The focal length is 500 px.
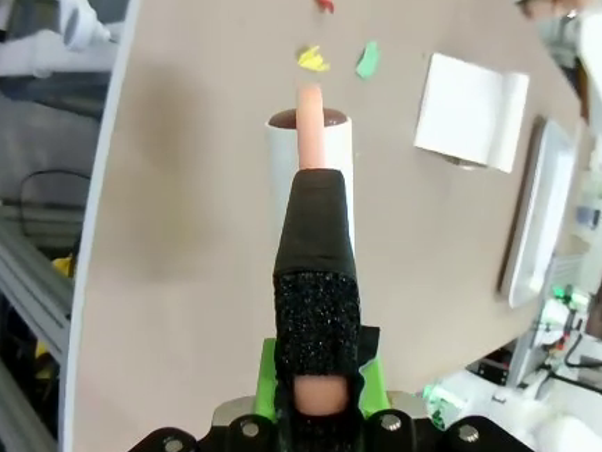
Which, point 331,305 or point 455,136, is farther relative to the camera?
point 455,136

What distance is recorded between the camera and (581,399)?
314.0cm

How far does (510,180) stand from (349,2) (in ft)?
1.70

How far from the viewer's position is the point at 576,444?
90.3 cm

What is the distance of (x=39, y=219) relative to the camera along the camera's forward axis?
94.1 centimetres

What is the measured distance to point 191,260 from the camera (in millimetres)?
336

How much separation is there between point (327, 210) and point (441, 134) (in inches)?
15.97

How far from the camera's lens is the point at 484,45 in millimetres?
605

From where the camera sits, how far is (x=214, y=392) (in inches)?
15.21

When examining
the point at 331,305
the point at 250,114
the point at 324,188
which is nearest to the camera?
the point at 331,305

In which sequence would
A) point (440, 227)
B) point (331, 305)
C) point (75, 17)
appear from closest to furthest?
1. point (331, 305)
2. point (75, 17)
3. point (440, 227)

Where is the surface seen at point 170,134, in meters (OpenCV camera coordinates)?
(-0.080, -0.056, 0.298)

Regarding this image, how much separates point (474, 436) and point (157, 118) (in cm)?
25.2

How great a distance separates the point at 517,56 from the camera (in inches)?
27.86

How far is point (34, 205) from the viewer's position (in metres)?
1.00

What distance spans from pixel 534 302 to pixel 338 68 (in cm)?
100.0

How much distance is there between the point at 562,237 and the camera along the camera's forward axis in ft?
6.74

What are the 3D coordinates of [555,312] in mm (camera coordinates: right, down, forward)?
(1146, 395, 2057)

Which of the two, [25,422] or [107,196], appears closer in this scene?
[107,196]

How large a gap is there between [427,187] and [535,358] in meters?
2.06

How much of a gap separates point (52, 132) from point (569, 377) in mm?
2632

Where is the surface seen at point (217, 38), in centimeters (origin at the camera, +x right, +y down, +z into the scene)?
(-5.3, -12.0, 30.4)
